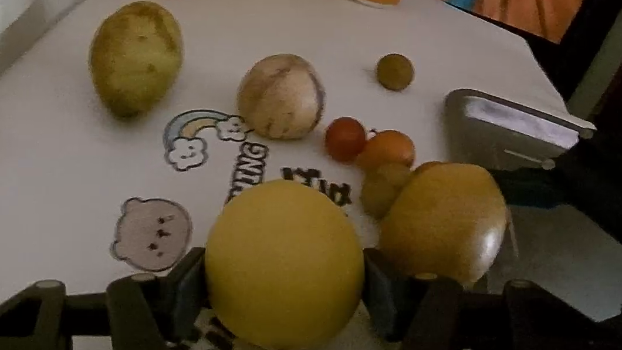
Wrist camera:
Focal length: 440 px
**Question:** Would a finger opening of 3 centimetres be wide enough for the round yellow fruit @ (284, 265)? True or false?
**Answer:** False

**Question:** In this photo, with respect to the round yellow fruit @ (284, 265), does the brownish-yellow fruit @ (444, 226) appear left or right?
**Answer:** Right

